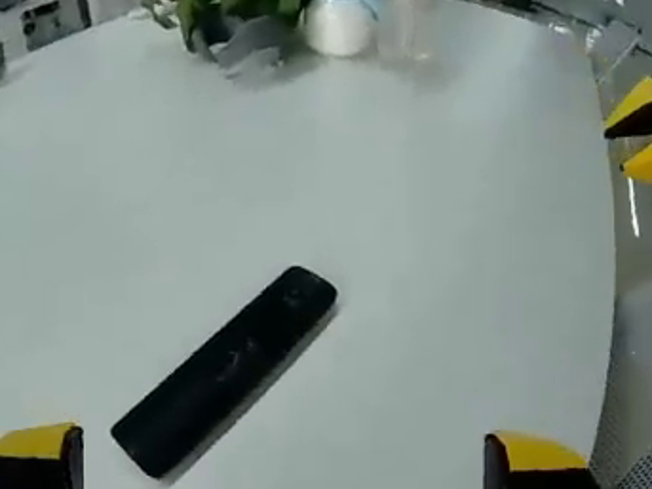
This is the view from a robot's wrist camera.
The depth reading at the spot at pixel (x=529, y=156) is 0.399 m.
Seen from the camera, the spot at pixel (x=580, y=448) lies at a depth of 0.180 m.
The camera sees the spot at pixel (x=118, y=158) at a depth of 0.355 m.
